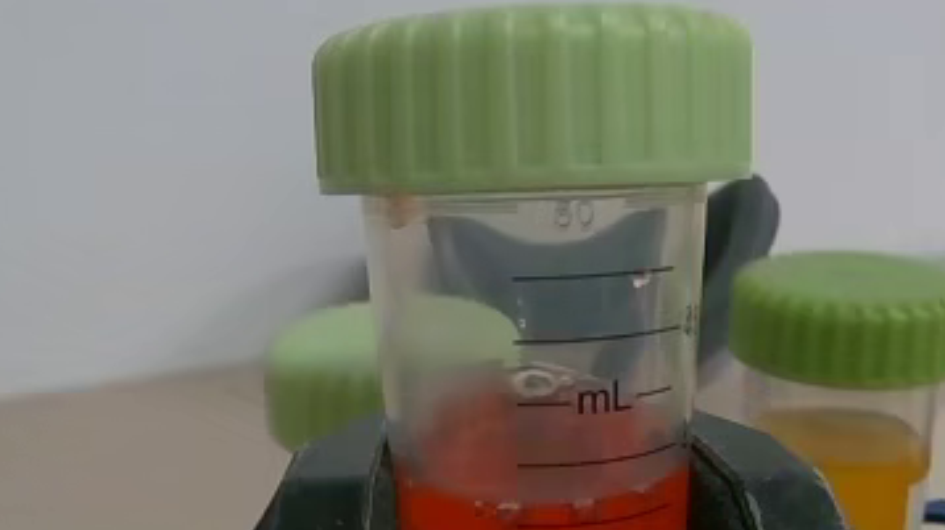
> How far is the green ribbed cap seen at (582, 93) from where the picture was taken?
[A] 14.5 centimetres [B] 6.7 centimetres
B
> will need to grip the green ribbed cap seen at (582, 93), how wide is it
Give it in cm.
1.2 centimetres
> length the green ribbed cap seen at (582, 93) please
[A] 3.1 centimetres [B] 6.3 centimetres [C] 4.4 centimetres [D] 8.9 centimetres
A
